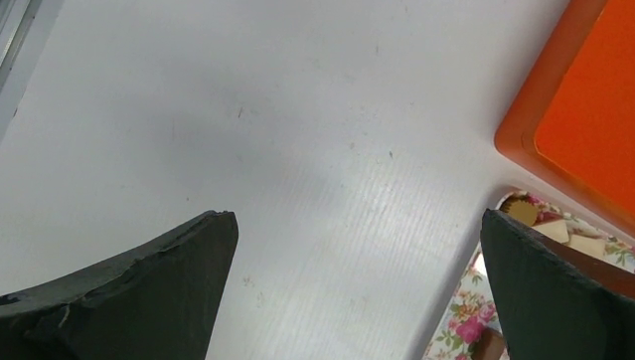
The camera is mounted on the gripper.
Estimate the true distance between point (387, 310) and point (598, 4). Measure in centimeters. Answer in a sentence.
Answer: They're about 31.0 centimeters apart.
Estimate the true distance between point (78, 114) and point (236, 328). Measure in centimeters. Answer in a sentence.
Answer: They're about 21.7 centimeters apart.
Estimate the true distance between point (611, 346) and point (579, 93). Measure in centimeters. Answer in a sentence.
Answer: They're about 30.0 centimeters apart.
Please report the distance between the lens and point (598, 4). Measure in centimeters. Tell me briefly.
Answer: 31.5 centimeters.
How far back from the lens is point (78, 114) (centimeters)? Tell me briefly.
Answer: 36.0 centimeters or so.
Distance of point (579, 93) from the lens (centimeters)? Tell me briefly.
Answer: Close to 31.0 centimeters.
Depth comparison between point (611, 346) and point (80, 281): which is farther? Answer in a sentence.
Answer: Point (80, 281) is the farther one.
